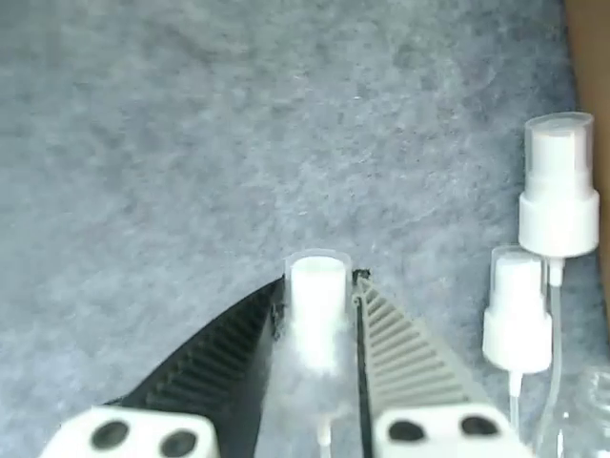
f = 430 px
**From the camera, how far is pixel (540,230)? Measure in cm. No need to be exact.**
13

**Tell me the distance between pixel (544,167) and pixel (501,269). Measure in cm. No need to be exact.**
4

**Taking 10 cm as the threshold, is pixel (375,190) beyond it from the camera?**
Yep.

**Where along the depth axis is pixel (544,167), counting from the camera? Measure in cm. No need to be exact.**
13

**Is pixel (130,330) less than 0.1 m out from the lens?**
Nope.

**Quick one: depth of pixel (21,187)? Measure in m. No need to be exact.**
0.17

